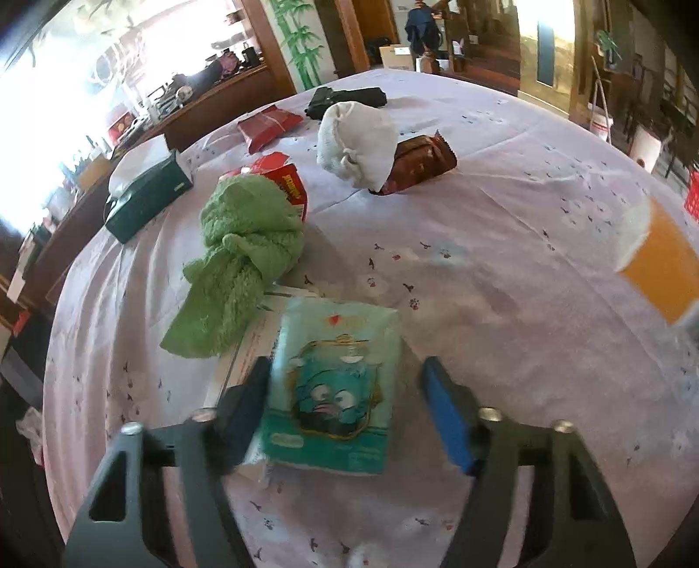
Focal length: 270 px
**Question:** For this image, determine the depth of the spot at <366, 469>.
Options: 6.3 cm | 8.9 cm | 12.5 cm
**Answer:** 8.9 cm

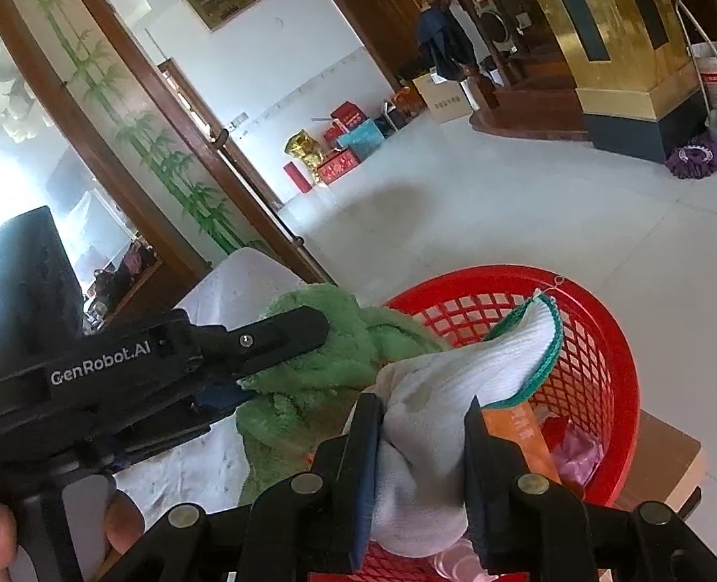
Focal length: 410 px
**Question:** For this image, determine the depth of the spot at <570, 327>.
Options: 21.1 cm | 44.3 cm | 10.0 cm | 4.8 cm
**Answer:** 21.1 cm

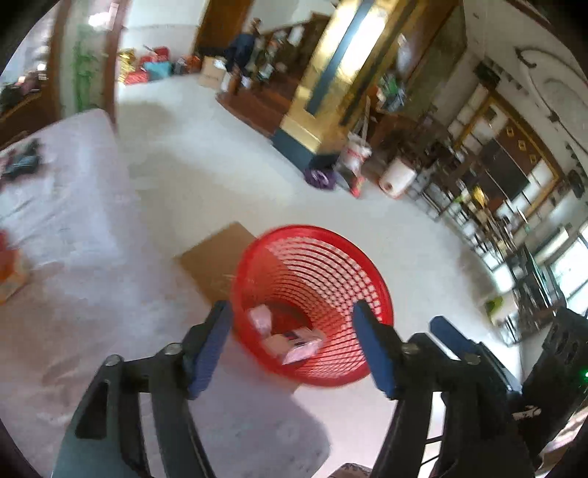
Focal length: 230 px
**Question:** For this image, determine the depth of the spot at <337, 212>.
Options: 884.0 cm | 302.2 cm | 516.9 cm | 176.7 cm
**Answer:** 176.7 cm

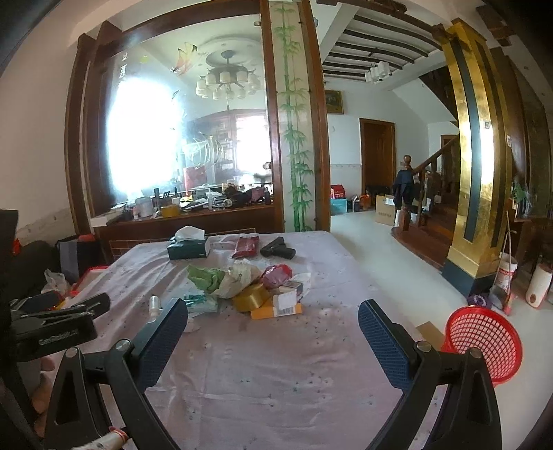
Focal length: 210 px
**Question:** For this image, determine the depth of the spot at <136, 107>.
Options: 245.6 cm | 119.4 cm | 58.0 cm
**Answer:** 119.4 cm

